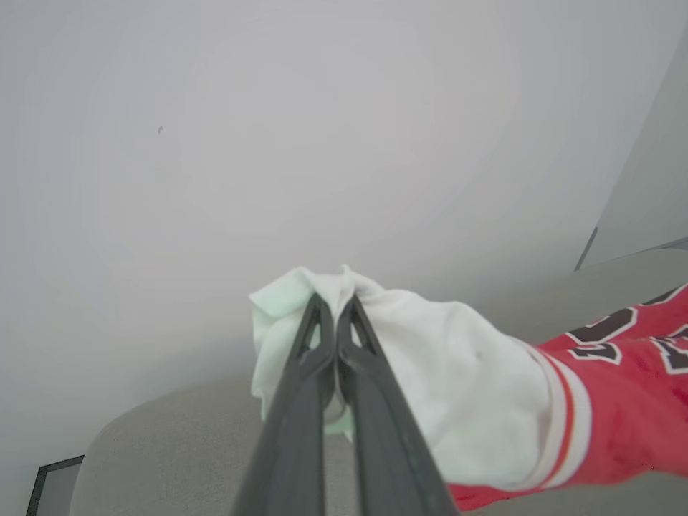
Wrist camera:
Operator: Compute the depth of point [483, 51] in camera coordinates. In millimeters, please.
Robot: 416 mm.
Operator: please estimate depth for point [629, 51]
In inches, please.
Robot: 18.3 in.
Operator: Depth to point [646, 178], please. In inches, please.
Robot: 25.1 in.
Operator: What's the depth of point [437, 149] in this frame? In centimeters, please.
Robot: 48.8 cm.
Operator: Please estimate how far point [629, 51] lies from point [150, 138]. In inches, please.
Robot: 24.9 in.
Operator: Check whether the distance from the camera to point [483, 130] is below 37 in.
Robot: Yep.
